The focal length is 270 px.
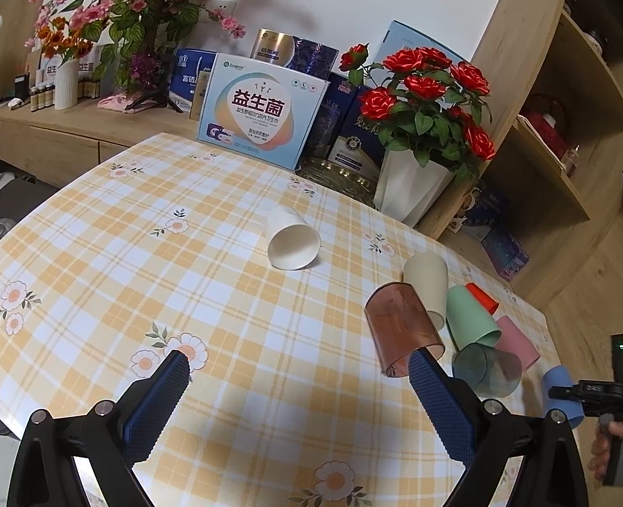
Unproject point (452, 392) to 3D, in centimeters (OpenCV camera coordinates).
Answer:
(4.9, 4.6, 7.4)

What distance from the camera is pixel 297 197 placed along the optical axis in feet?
1.608

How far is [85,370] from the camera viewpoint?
151 mm

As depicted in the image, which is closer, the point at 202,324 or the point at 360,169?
the point at 202,324

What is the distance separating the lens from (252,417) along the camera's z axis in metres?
0.190

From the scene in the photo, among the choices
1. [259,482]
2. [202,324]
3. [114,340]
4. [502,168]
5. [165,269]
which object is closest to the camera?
[259,482]

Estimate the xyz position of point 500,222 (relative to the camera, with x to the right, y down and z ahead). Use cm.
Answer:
(68.1, -12.3, 80.3)

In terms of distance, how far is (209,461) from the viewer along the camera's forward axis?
0.486 ft

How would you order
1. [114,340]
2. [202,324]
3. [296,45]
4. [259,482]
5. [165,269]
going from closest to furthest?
1. [259,482]
2. [114,340]
3. [202,324]
4. [165,269]
5. [296,45]

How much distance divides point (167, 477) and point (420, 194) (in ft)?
2.034

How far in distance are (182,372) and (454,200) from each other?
1.968 feet

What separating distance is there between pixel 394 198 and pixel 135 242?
51.7 centimetres

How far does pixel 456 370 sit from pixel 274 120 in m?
0.603

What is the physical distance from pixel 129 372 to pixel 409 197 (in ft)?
1.911

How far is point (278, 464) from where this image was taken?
16.6 cm

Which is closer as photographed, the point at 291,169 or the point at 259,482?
the point at 259,482

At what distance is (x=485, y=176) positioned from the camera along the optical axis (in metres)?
0.785

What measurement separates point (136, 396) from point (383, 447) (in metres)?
0.234

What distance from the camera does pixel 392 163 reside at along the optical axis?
55.4 centimetres

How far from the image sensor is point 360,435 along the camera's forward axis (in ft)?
0.684

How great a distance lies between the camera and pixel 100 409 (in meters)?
0.054

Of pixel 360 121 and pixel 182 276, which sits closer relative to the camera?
pixel 182 276

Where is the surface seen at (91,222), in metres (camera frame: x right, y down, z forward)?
(-0.280, -0.046, 0.263)
